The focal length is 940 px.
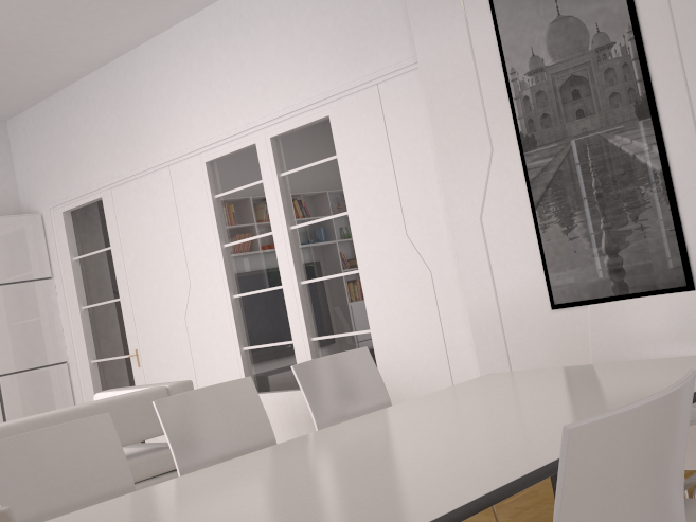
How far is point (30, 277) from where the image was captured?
346 inches

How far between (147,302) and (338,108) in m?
2.73

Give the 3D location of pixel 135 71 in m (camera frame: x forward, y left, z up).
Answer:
(7.76, 1.79, 1.59)

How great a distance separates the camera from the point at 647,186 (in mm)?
4766

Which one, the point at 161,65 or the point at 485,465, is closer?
the point at 485,465

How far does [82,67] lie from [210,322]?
8.29 ft

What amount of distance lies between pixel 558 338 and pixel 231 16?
11.3ft

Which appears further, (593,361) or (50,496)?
(593,361)

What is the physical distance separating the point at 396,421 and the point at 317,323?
354cm

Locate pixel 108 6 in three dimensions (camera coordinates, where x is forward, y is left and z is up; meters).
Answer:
(6.62, 1.72, 1.83)

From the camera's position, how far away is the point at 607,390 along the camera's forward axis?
3077 millimetres

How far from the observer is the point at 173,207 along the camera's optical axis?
7604 mm

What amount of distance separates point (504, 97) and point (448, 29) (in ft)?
1.83

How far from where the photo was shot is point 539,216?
5181mm

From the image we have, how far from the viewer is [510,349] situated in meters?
5.42

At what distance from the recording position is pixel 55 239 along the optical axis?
348 inches

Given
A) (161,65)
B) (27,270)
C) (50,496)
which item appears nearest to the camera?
(50,496)

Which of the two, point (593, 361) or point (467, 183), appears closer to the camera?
point (593, 361)

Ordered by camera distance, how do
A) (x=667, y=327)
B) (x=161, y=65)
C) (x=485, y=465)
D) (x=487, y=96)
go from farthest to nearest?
1. (x=161, y=65)
2. (x=487, y=96)
3. (x=667, y=327)
4. (x=485, y=465)

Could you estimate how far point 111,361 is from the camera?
9.13 m

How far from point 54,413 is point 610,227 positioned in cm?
299

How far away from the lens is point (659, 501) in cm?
170

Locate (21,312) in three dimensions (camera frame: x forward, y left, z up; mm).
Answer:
(8669, 3075, -491)
